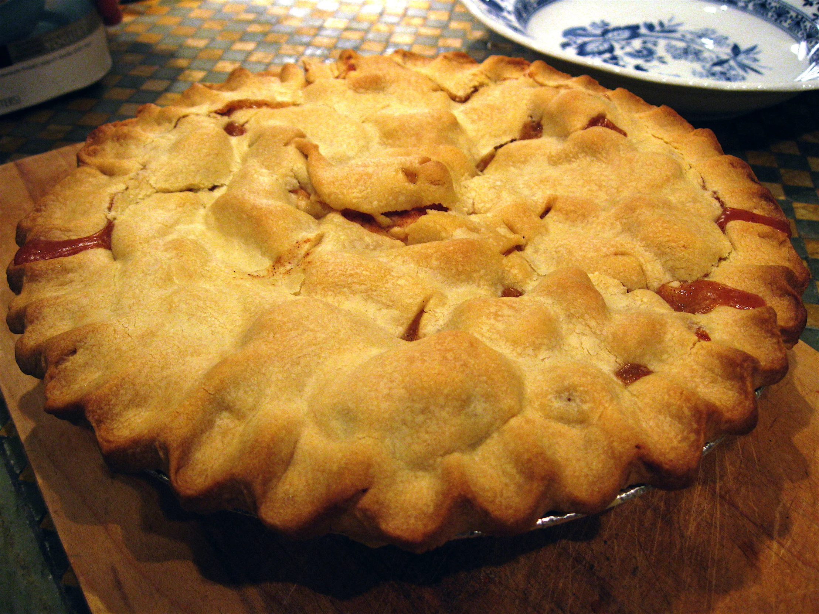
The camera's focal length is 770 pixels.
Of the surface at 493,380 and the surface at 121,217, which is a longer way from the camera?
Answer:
The surface at 121,217.
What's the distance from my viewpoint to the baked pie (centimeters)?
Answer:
24.1 cm.
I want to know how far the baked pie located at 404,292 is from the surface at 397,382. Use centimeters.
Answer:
4.1 cm.
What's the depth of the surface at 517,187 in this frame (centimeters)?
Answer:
28.3 cm.
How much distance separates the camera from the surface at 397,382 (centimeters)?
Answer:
20.8 cm.
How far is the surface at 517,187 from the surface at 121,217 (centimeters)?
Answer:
14.3 cm.
